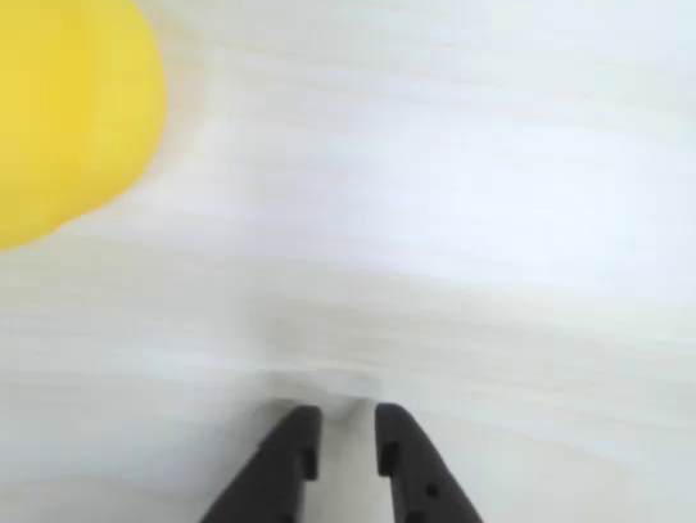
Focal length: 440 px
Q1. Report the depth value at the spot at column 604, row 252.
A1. 137 mm.

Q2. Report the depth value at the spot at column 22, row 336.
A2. 114 mm.

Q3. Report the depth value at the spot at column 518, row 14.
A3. 134 mm.

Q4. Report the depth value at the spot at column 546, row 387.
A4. 135 mm.

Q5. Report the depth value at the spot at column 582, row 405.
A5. 136 mm.

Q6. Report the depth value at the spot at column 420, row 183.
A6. 130 mm.

